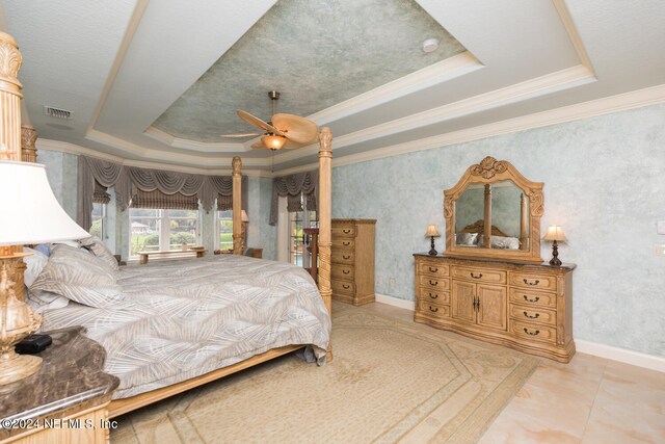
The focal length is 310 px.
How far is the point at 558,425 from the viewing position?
200 centimetres

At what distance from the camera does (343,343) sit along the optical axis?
10.8ft

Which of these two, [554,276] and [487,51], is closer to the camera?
[487,51]

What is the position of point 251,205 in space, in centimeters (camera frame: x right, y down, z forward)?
(-183, -38, 708)

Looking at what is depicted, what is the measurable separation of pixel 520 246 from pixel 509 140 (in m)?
1.24

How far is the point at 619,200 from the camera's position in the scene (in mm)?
2980

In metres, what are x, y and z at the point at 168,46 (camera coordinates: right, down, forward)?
(-1.21, -1.30, 2.30)

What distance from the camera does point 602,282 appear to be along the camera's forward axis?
3072 mm

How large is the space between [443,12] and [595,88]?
182cm

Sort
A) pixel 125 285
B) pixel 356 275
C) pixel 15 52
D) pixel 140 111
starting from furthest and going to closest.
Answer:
pixel 356 275, pixel 140 111, pixel 125 285, pixel 15 52

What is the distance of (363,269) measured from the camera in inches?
194

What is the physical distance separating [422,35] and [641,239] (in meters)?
2.72

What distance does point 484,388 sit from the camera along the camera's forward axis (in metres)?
2.42

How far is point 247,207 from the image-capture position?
7.03 m

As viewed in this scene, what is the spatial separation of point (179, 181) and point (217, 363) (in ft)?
16.4

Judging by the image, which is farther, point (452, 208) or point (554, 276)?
point (452, 208)

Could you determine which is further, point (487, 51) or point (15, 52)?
point (487, 51)

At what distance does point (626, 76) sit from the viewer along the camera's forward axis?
2.53 meters

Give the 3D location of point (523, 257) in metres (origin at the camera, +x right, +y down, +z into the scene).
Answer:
(2.15, 0.40, 3.52)

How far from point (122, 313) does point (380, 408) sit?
1.78 metres

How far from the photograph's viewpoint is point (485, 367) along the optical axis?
2768 mm

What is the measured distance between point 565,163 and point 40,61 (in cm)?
478

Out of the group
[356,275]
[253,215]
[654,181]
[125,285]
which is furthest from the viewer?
[253,215]
